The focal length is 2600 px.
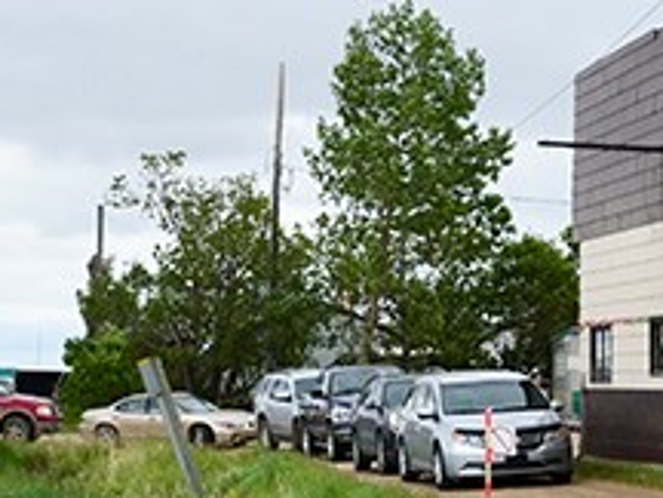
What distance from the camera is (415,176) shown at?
60.7m

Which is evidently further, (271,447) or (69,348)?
(69,348)

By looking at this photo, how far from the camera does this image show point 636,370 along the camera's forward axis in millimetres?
38300

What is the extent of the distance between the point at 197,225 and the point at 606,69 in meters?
29.1

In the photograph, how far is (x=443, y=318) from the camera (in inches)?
2452

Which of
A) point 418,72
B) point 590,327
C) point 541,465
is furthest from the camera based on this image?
point 418,72

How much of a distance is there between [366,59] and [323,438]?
1667 centimetres

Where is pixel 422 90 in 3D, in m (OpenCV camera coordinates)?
(2.11, -3.68, 60.52)

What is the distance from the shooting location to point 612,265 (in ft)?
131

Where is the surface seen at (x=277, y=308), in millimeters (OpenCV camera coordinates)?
(-1352, 1520, 66270)

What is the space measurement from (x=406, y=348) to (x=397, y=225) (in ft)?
10.8

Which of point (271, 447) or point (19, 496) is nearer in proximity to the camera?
point (19, 496)

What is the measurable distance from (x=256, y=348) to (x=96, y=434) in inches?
602

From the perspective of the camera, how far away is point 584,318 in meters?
41.8

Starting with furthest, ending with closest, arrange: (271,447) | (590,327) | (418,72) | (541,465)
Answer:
(418,72)
(271,447)
(590,327)
(541,465)

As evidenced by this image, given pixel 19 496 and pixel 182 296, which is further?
pixel 182 296

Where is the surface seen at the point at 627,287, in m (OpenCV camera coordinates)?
(4.46, 0.58, 38.95)

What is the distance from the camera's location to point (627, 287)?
38947 mm

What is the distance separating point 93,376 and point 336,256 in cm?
730

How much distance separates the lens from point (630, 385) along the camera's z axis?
38.6 m

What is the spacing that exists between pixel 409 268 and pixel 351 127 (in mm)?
3938

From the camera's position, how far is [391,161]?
60.5 m

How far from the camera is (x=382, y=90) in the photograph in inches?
2386
